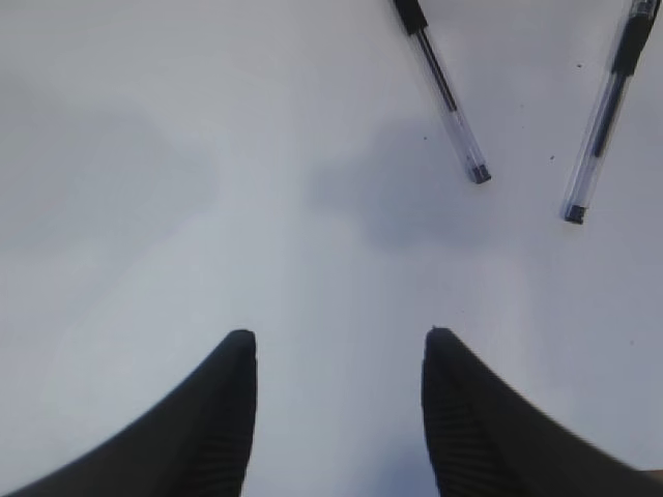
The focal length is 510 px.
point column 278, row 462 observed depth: 26.0 cm.
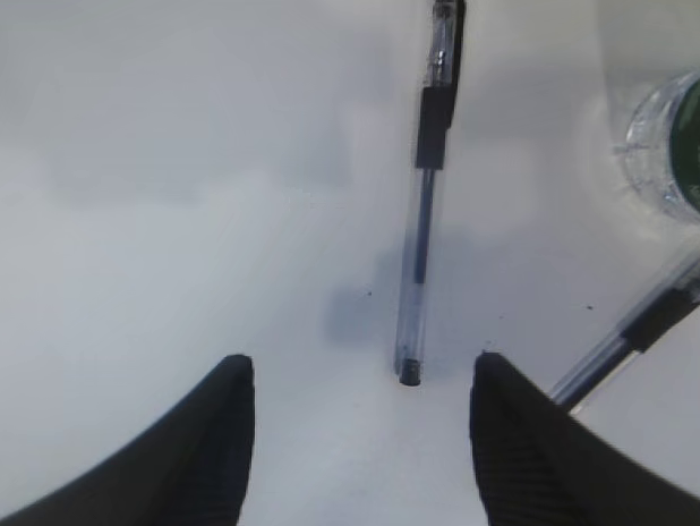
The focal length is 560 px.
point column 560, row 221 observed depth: 22.5 cm.
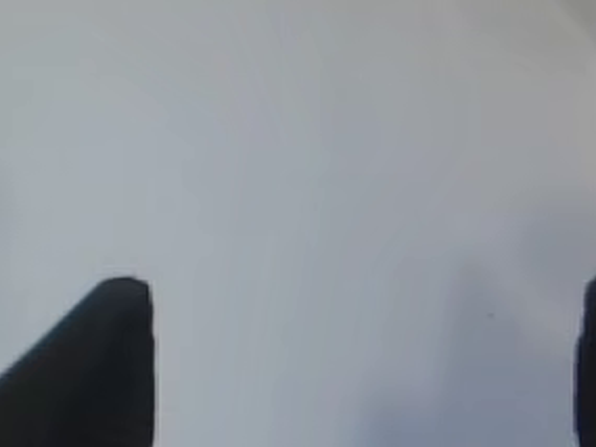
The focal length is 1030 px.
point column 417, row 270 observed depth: 36.7 cm.
